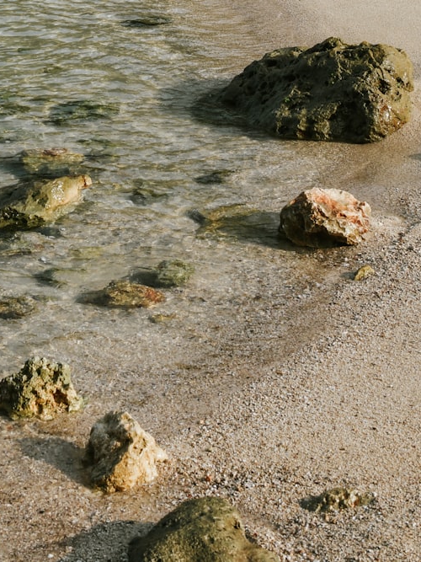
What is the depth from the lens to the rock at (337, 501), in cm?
410.9
